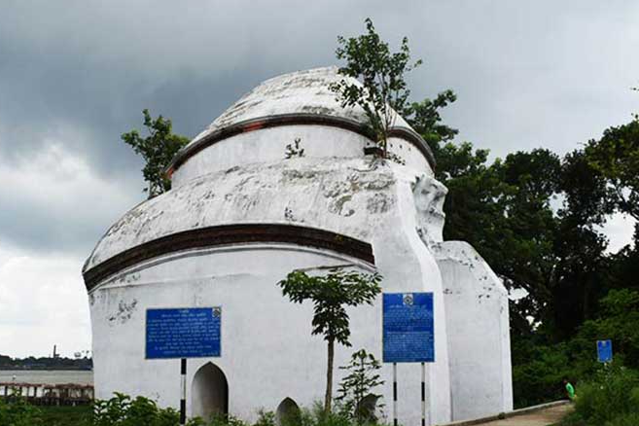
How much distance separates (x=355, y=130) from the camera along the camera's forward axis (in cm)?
1395

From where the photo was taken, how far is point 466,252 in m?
12.8

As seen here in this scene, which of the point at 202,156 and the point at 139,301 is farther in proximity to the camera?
the point at 202,156

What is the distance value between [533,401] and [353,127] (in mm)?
10224

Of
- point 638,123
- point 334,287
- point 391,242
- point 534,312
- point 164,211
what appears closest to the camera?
point 638,123

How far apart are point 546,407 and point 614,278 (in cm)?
1050

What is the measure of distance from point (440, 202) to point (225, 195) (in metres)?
3.74

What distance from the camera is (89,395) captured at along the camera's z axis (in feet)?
88.7

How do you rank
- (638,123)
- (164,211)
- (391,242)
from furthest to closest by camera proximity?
(164,211)
(391,242)
(638,123)

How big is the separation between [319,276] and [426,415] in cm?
254

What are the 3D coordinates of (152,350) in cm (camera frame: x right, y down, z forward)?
(-163, 134, 721)

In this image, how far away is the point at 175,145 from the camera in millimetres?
22902

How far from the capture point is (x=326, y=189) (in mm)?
11952

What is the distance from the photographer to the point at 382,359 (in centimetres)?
961

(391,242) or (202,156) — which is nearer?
(391,242)

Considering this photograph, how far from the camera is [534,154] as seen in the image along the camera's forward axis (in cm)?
2783

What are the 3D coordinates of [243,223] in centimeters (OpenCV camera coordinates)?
(-119, 16, 1162)

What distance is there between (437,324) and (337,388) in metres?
1.80

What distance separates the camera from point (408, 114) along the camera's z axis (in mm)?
22717

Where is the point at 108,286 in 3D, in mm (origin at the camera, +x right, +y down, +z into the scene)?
(-3563, 1239, 12504)

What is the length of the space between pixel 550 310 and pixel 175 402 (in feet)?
55.0

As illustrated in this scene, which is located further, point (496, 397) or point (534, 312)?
point (534, 312)

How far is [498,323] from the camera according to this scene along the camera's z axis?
12344mm
